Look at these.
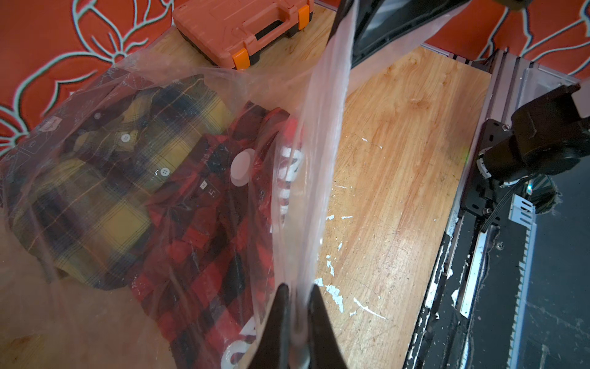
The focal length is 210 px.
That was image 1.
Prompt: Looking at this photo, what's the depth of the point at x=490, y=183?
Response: 35.6 centimeters.

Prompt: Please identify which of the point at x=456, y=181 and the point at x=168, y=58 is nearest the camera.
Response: The point at x=456, y=181.

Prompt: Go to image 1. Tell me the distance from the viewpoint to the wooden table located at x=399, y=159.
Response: 38.2 centimeters.

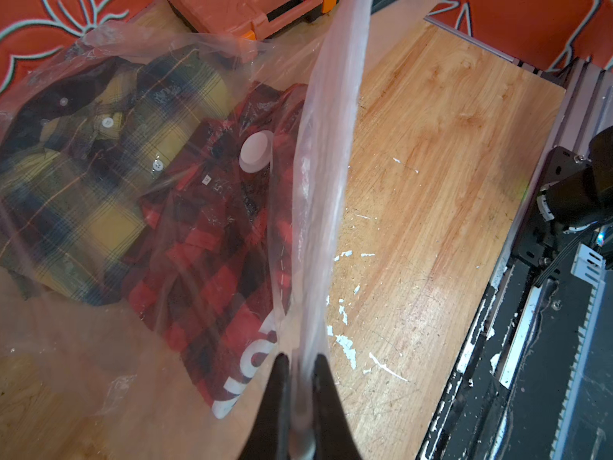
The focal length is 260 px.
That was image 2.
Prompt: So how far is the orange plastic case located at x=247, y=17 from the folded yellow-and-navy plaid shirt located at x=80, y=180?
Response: 31.9 centimeters.

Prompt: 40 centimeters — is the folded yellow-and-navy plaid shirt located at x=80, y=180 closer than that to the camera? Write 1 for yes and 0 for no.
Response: 1

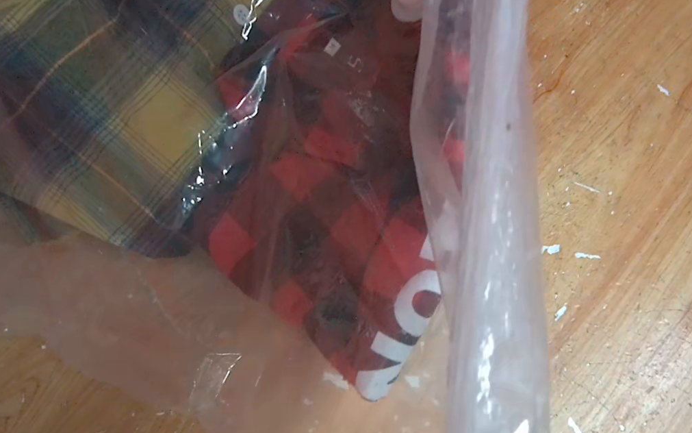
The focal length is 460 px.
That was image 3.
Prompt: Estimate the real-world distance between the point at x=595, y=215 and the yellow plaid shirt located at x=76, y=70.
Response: 35.4 centimeters.

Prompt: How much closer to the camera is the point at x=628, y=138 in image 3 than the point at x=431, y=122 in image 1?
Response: 7.5 centimeters.

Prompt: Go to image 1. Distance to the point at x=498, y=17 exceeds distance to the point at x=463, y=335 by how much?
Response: 16.2 centimeters.

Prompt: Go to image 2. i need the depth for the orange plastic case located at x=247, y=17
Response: 38.6 centimeters.

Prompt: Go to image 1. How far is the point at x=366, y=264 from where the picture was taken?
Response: 32.1 centimeters.

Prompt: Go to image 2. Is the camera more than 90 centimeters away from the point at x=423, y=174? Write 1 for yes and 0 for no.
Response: 0

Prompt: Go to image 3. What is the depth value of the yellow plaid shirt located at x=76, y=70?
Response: 32.8 centimeters.

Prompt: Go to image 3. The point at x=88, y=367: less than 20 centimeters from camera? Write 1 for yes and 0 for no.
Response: 0

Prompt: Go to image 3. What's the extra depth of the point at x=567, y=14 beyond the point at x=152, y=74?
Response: 4.9 centimeters.

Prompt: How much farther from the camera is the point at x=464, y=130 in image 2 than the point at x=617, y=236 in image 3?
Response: 9.7 centimeters.

